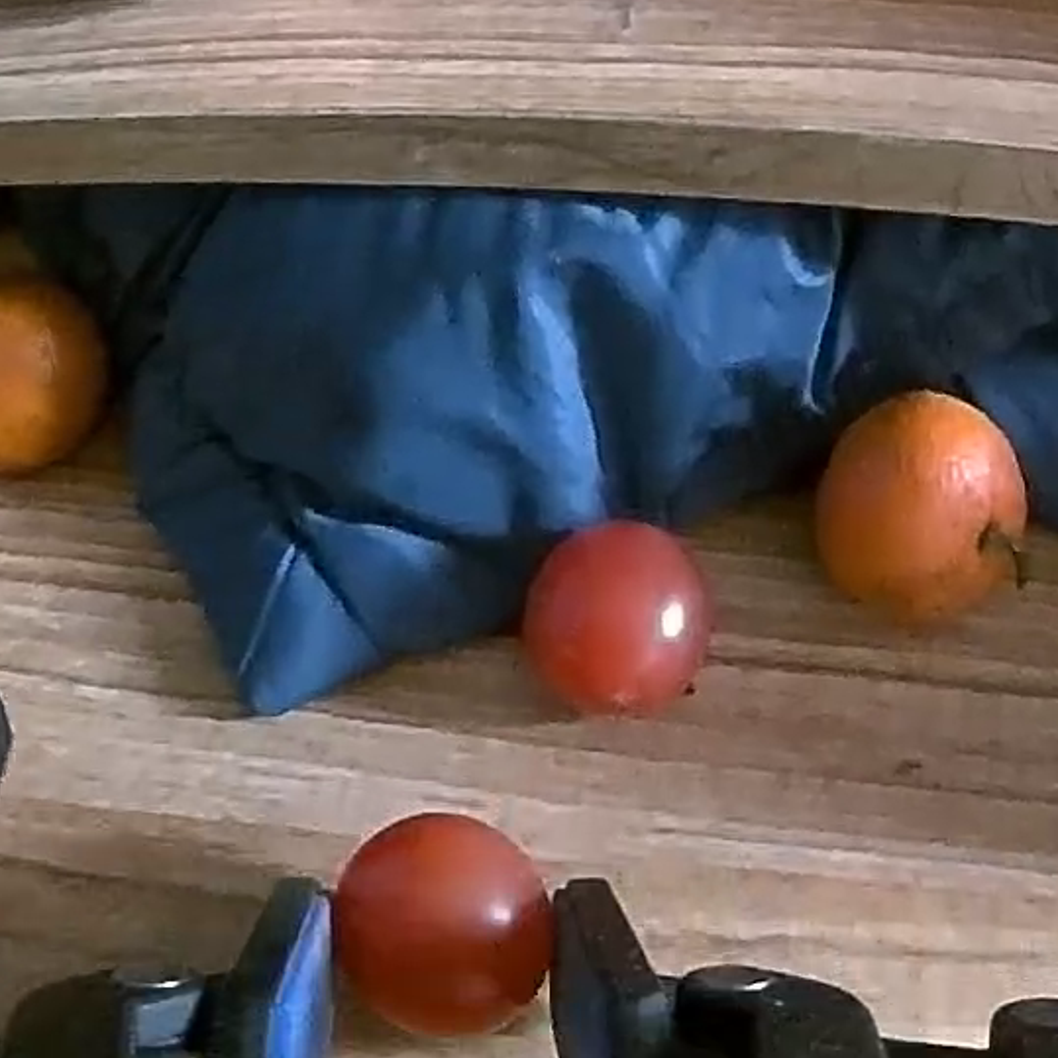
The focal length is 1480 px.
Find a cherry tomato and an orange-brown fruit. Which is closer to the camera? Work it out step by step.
Cherry tomato: pixel (440, 899), depth ≈ 14.1 cm
Orange-brown fruit: pixel (919, 501), depth ≈ 18.0 cm
Compare the depths: 14.1 < 18.0
Closer: cherry tomato
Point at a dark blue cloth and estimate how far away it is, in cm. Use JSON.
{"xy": [375, 395], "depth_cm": 19.2}
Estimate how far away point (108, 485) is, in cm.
23.2
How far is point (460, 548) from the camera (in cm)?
20.0
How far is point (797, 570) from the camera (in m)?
0.20
